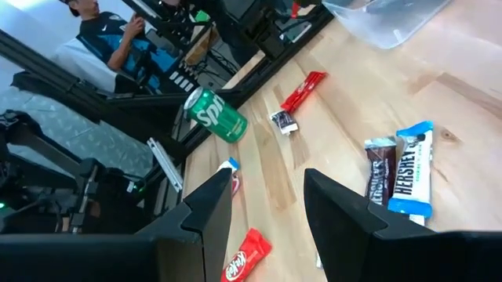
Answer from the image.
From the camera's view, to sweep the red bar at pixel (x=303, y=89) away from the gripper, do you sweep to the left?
no
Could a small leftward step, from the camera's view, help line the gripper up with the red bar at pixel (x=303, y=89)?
no
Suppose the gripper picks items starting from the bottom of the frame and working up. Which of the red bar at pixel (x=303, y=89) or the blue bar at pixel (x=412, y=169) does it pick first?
the blue bar
